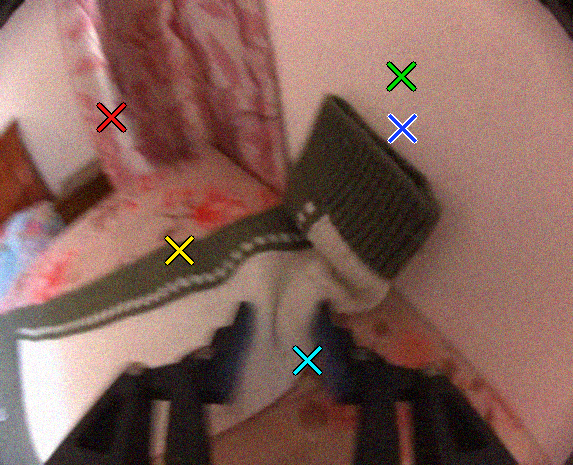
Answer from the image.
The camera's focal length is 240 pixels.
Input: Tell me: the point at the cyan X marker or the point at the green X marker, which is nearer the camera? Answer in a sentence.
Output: Checking the point at the cyan X marker against the point at the green X marker, the one with less depth is the point at the green X marker.
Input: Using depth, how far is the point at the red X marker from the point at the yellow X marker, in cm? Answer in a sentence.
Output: The distance separating the point at the red X marker and the point at the yellow X marker is roughly 18.9 cm.
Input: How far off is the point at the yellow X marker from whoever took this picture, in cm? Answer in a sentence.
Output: The point at the yellow X marker lies at roughly 16.7 cm from the camera.
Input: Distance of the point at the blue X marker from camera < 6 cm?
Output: nope
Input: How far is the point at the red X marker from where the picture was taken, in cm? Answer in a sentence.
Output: The point at the red X marker is at a depth of 19.0 cm.
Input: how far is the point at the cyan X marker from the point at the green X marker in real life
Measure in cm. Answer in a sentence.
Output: The segment joining the point at the green X marker and the point at the cyan X marker has a length of 14.0 cm.
